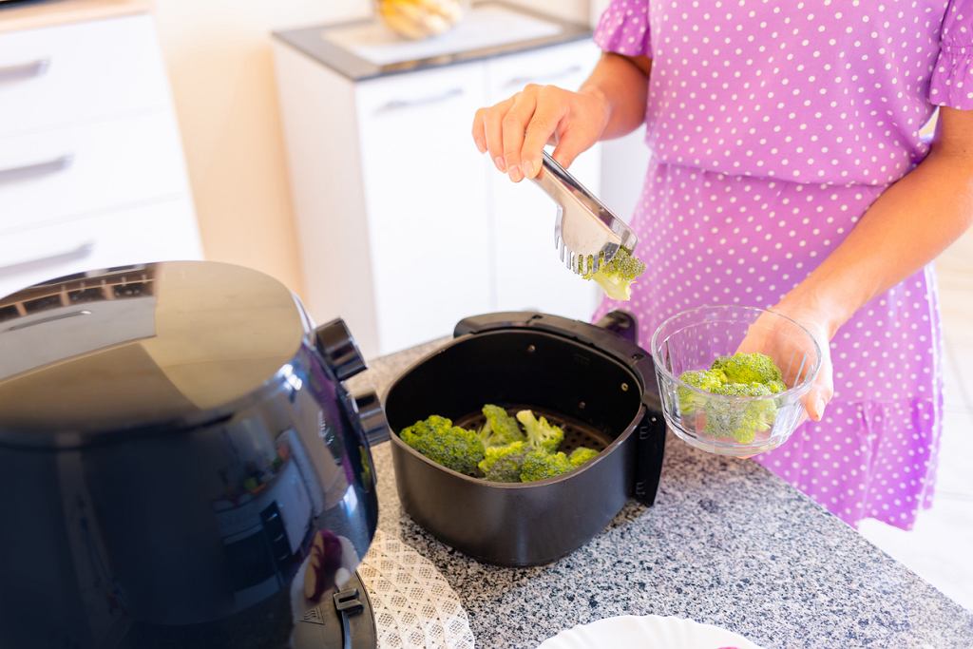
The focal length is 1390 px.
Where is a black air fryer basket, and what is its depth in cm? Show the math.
Pixel: (553, 390)
Edges: (405, 508), (650, 362)
Size in the image = sqrt((650 - 405)**2 + (508 - 362)**2) = 285 px
True size ~ 25.3 cm
Distance = focal length * true size / size in the image = 1390 * 25.3 / 285 = 123.4 cm
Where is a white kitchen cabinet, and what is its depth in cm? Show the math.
Pixel: (424, 201)
Edges: (420, 73), (429, 335)
Size in the image = sqrt((429 - 420)**2 + (335 - 73)**2) = 262 px
True size ~ 48.7 cm
Distance = focal length * true size / size in the image = 1390 * 48.7 / 262 = 258.4 cm
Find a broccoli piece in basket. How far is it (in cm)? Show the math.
Pixel: (446, 444)
Edges: (404, 429), (483, 458)
Size in the image = sqrt((483 - 404)**2 + (458 - 429)**2) = 84 px
True size ~ 7.2 cm
Distance = focal length * true size / size in the image = 1390 * 7.2 / 84 = 119.1 cm
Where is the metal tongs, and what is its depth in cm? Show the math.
Pixel: (581, 221)
Edges: (543, 152), (607, 261)
Size in the image = sqrt((607 - 543)**2 + (261 - 152)**2) = 126 px
True size ~ 10.7 cm
Distance = focal length * true size / size in the image = 1390 * 10.7 / 126 = 118.0 cm
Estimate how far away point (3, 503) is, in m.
0.890
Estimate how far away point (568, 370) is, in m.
1.280
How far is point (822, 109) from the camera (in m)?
1.351
